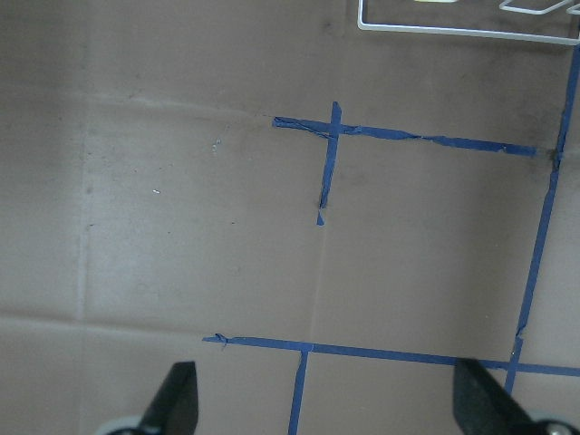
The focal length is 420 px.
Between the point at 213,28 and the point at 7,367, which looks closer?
the point at 213,28

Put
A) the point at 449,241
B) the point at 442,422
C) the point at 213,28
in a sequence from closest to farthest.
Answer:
the point at 213,28 → the point at 449,241 → the point at 442,422

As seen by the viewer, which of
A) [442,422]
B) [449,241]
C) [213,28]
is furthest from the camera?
[442,422]

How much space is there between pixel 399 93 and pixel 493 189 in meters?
0.144

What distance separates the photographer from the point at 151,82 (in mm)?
422

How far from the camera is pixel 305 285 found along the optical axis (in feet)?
1.511

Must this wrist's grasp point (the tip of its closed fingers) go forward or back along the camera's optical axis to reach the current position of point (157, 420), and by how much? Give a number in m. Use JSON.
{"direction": "back", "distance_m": 0.050}

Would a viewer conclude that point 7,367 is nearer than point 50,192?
No

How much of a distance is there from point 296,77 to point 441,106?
0.152 meters

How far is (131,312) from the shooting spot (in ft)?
1.510

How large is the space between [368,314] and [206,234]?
7.83 inches

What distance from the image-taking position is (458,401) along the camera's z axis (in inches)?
5.59

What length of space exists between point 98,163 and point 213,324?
20.9 centimetres

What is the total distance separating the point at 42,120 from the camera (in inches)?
16.70

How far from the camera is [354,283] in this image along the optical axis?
0.461 meters

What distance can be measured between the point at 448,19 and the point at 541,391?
42.7 centimetres

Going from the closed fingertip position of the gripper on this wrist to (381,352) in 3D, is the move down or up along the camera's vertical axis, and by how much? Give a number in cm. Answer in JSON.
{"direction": "down", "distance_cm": 9.4}

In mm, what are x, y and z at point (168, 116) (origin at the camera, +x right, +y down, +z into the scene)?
(-125, -102, 427)

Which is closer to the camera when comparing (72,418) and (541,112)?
(541,112)

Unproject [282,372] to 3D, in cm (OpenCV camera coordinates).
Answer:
(-1.1, 17.5, 47.6)

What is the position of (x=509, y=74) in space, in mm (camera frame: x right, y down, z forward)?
(223, -146, 430)

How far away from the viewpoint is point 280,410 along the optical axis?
0.484 m

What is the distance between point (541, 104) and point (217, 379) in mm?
457

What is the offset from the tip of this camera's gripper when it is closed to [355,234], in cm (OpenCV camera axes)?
(5.7, -4.0, 29.3)

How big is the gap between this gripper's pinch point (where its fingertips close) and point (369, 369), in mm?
347

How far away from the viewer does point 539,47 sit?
42.6 centimetres

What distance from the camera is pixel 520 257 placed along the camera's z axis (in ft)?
1.515
